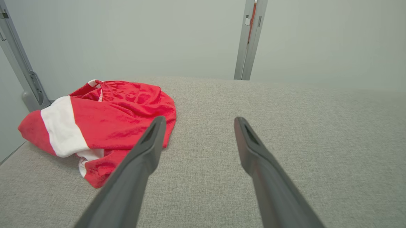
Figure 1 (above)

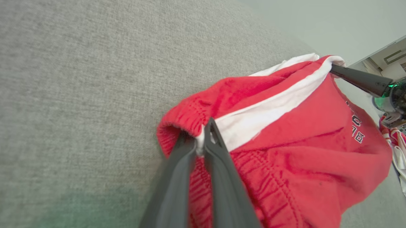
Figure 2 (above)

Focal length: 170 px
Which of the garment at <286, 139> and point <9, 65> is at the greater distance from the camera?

the garment at <286, 139>

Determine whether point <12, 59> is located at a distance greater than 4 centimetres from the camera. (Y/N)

Y

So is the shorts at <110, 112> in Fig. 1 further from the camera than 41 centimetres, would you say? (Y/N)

N

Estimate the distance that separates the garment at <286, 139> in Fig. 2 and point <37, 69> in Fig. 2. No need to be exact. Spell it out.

seventeen centimetres

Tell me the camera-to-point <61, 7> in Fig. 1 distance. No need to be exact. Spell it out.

sixty-three centimetres

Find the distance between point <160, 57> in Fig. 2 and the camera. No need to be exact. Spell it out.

twelve centimetres

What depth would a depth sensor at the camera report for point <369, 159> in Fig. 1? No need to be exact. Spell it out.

twenty-four centimetres

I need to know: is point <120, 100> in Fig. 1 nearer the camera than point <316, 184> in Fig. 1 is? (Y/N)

N

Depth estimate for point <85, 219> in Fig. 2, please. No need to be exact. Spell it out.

seven centimetres

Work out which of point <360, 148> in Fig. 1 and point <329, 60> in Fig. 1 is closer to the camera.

point <360, 148> in Fig. 1

